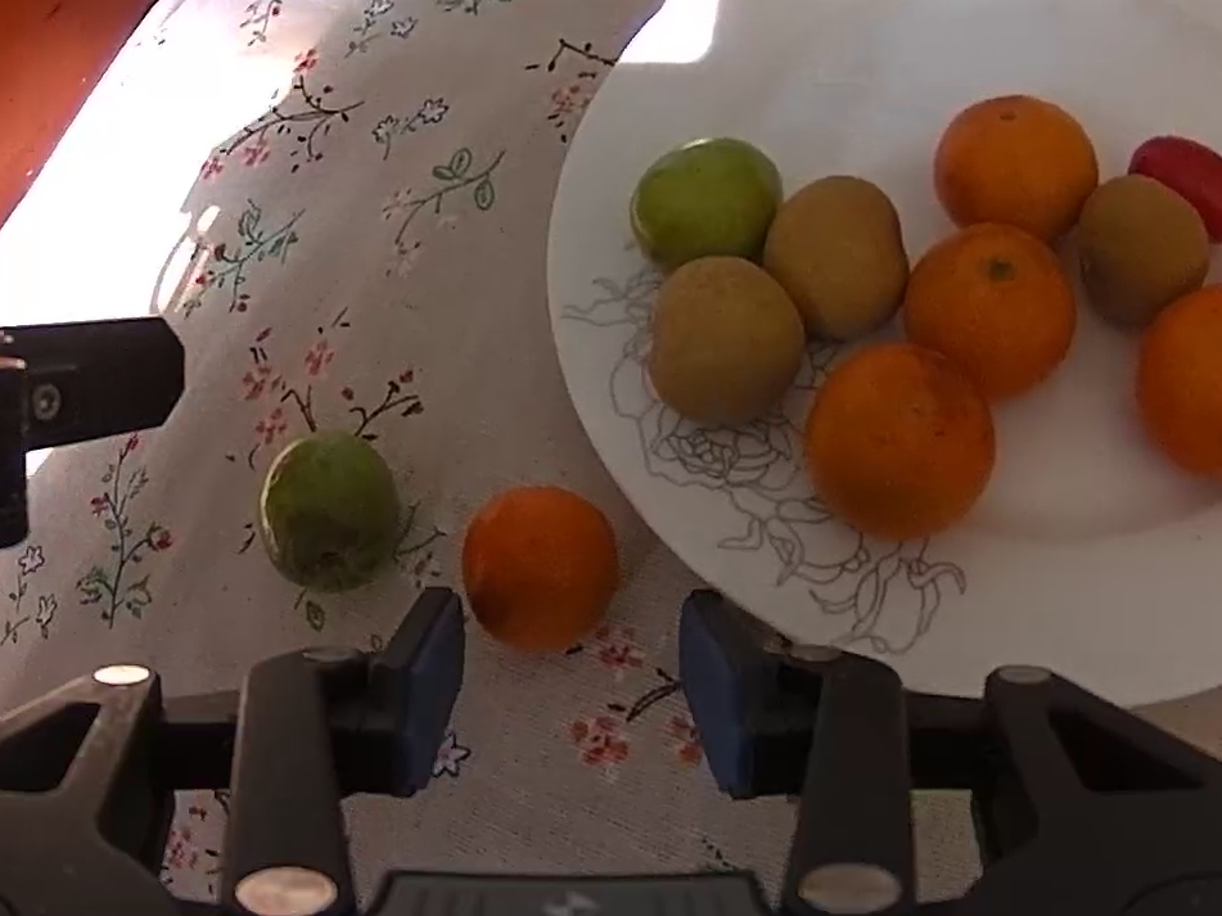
To reach the green fruit near column 325, row 500, the plate near column 1110, row 569 would have to move horizontally in the image, toward the left.
The horizontal direction the orange near column 897, row 436 must move in the image to reach the plate near column 1110, row 569 is right.
